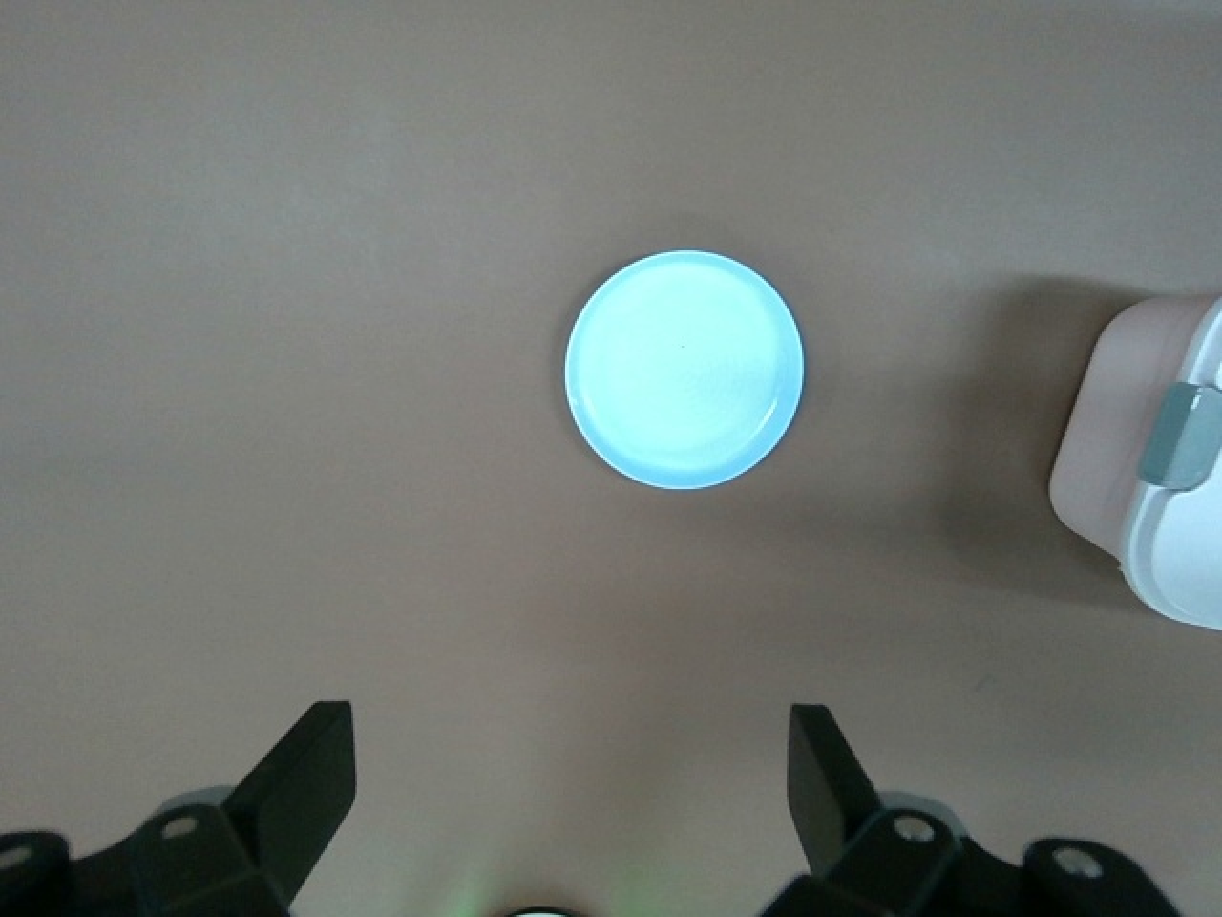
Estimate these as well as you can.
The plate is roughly 188 millimetres across.
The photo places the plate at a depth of 588 millimetres.
